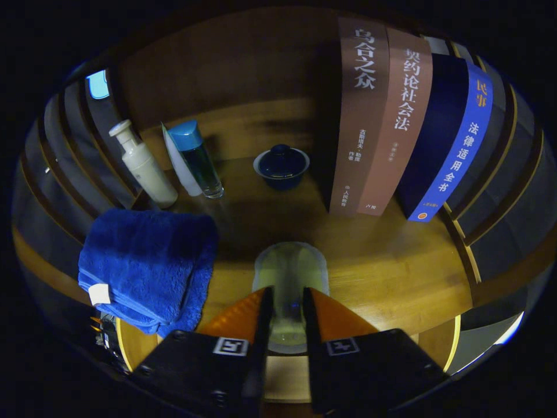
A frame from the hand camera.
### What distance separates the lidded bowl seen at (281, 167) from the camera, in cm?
Looks like 24.1 cm.

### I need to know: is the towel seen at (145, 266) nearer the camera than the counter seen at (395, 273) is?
Yes.

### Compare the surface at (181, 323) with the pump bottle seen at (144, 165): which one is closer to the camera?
The surface at (181, 323) is in front.

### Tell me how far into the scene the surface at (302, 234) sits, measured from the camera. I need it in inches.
About 9.0 in from the camera.

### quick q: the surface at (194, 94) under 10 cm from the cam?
No.

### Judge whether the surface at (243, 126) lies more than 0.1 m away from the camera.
Yes.

